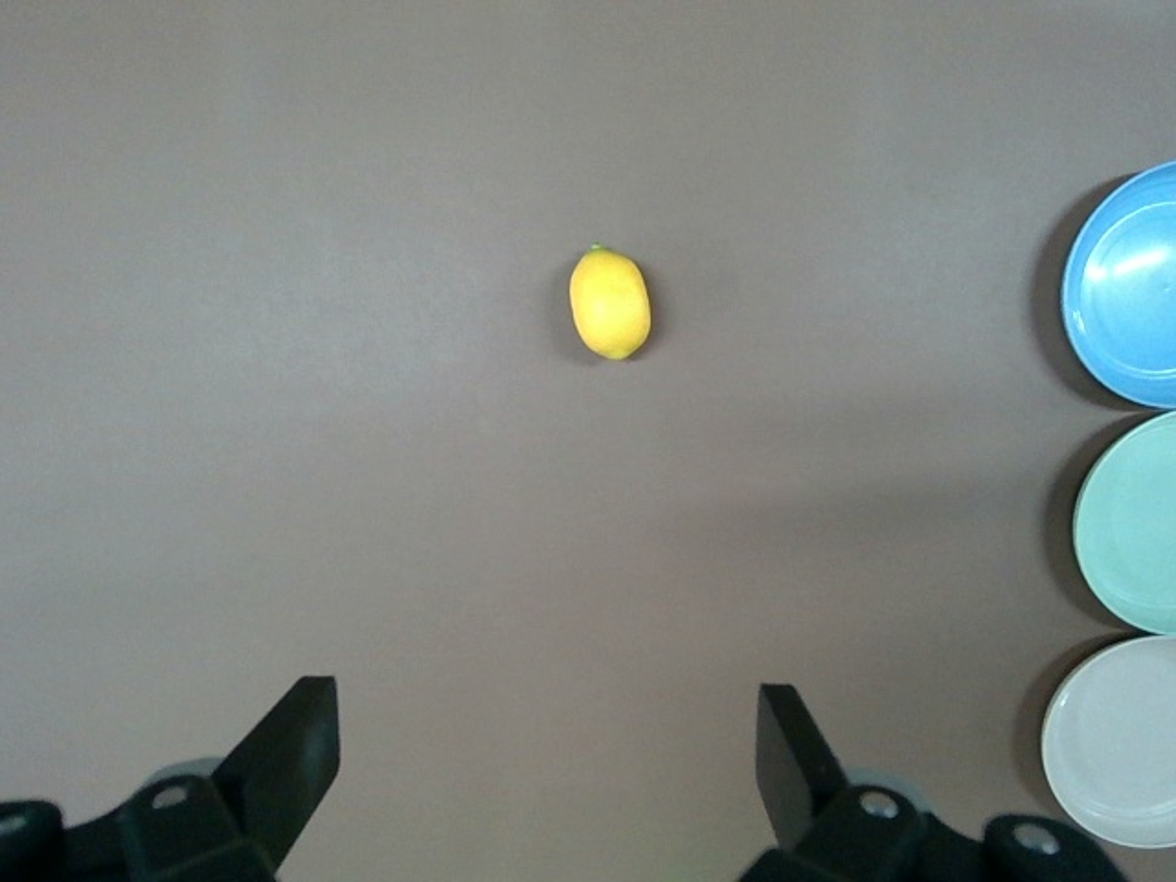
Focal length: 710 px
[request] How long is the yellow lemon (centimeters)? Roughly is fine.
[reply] The longest visible dimension of the yellow lemon is 9 centimetres.
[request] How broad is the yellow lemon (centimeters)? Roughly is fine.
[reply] The yellow lemon measures 6 centimetres across.
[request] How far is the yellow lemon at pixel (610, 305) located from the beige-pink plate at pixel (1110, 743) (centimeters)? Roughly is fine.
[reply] A string stretched from the yellow lemon to the beige-pink plate at pixel (1110, 743) would measure 59 centimetres.
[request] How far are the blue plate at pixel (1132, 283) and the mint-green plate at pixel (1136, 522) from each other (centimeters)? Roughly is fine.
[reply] A straight line from the blue plate at pixel (1132, 283) to the mint-green plate at pixel (1136, 522) would be 20 centimetres long.
